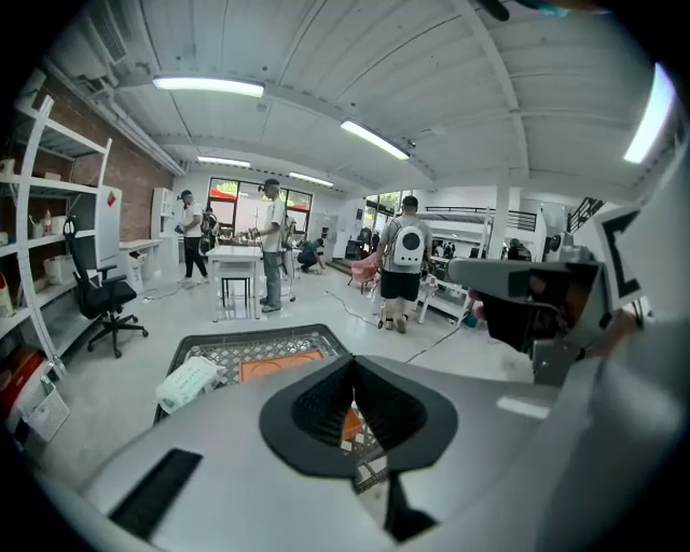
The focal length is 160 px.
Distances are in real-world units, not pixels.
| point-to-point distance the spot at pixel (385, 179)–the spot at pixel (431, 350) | 413 cm. |
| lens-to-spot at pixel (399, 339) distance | 188 cm. |
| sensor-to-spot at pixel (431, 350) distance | 169 cm. |
